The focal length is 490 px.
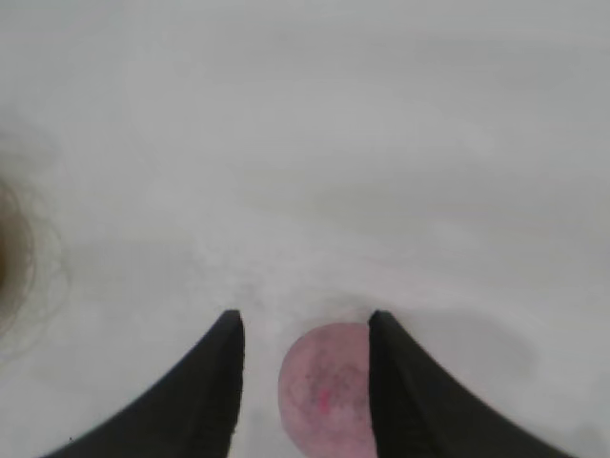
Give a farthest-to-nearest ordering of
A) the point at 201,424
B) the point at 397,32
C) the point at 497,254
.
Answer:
the point at 397,32 → the point at 497,254 → the point at 201,424

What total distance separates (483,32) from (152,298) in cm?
25.0

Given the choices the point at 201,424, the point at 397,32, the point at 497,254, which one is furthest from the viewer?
the point at 397,32

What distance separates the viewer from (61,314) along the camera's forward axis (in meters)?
0.300

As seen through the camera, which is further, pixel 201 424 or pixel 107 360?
pixel 107 360

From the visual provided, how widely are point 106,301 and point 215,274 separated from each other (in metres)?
0.071

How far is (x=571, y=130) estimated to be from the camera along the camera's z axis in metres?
0.258

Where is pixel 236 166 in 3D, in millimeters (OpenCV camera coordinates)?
(-44, -33, 304)

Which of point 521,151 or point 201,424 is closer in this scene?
point 201,424

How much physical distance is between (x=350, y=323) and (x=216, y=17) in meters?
0.236

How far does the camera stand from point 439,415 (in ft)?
0.252

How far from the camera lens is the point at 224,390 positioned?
97 millimetres

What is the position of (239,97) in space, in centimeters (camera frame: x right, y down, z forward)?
(-4.5, -7.9, 32.1)

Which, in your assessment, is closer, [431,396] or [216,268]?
[431,396]

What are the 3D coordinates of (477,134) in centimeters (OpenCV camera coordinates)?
(9.4, -4.7, 27.0)

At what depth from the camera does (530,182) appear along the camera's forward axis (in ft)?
0.835

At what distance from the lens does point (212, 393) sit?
3.42 inches

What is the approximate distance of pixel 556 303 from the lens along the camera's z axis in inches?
9.16

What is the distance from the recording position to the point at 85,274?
1.002 feet

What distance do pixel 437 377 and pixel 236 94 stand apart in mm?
267

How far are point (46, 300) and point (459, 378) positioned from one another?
24.7 cm

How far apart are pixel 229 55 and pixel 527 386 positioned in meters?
0.266

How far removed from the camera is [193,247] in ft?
0.959
